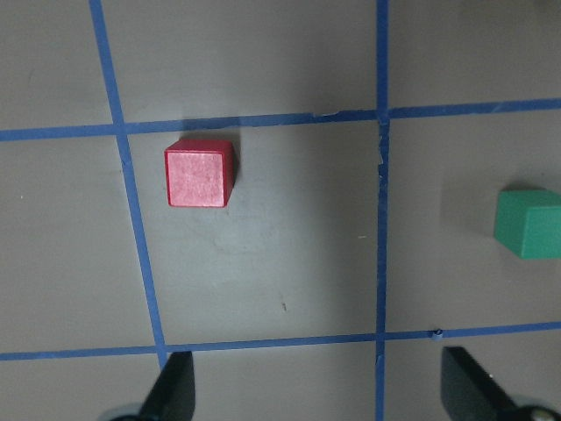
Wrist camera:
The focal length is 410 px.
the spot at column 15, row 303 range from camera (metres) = 0.428
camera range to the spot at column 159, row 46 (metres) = 0.348
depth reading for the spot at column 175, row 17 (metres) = 0.341
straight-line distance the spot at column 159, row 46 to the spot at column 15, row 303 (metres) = 0.307
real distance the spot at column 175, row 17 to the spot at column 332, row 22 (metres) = 0.132
